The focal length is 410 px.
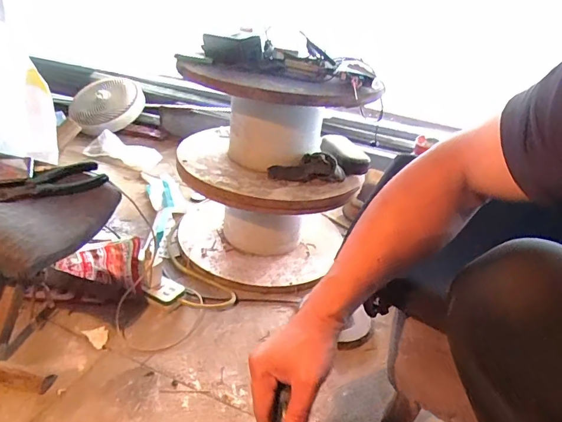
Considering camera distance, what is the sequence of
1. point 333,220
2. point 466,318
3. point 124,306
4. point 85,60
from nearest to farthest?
point 466,318
point 124,306
point 333,220
point 85,60

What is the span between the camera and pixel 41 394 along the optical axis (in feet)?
2.017

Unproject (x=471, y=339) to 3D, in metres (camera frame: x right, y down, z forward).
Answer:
(0.172, 0.116, 0.371)

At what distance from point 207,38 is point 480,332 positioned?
0.628 m

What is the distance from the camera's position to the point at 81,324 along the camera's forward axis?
0.742m

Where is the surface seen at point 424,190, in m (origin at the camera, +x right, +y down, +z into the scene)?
(0.147, -0.022, 0.422)

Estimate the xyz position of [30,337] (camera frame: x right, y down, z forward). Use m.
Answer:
(-0.422, 0.212, 0.693)

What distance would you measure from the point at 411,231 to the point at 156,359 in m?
0.492

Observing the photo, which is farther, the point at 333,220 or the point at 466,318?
the point at 333,220

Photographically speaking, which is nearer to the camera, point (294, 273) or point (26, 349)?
point (26, 349)

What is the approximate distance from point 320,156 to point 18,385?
2.062 feet

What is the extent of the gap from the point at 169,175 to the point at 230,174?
51.2 cm

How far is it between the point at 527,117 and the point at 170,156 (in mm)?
1199

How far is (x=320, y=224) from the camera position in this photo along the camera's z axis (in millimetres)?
1083

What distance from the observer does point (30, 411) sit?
593 mm

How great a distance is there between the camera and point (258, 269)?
0.899 meters

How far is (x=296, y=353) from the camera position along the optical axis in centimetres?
41.2

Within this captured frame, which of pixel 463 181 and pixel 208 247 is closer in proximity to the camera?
pixel 463 181

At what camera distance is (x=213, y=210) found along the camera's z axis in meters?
1.080

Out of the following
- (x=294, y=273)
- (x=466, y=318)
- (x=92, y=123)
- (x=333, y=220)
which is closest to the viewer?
(x=466, y=318)

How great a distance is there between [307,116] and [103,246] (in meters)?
0.467

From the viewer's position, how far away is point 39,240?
52.9cm

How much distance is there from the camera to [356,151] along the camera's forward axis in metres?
1.180
